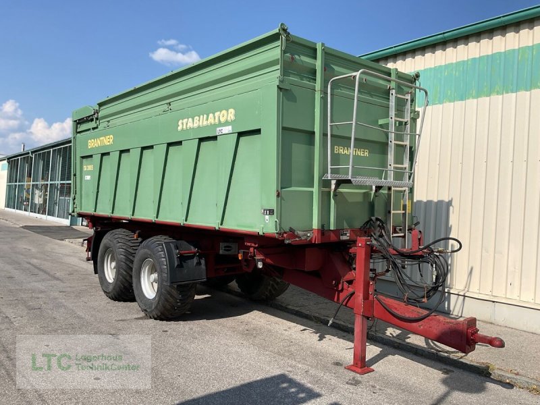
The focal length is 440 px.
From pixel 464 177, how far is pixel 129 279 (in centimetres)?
558

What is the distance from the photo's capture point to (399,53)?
816 cm

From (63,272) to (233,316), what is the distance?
17.3 feet

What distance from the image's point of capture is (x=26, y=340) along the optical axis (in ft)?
17.0

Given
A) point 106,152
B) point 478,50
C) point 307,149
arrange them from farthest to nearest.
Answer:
point 106,152 → point 478,50 → point 307,149

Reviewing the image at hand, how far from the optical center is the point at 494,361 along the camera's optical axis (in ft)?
16.1

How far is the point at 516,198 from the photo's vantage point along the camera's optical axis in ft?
20.9

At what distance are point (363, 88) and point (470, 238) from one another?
3128 millimetres

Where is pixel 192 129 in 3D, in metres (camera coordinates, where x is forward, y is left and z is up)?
(5.92, 1.05, 0.98)

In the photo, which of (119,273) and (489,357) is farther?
(119,273)

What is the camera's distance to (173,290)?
5.98 meters

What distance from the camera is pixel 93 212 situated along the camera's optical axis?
8648 mm

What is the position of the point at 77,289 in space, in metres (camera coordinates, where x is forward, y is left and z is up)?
(8.20, 3.58, -1.62)

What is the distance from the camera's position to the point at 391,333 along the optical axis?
583 cm

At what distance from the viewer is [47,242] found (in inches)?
624

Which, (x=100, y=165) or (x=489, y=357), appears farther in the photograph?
(x=100, y=165)

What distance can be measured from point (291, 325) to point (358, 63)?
365cm

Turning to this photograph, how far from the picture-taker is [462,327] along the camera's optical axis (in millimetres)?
3982

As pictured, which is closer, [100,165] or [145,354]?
[145,354]

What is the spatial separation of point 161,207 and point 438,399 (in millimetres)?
4436

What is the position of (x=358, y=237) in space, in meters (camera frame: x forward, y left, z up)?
(4.86, -0.97, -0.38)

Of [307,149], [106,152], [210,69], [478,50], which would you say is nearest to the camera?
[307,149]

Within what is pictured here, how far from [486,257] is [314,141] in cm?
361
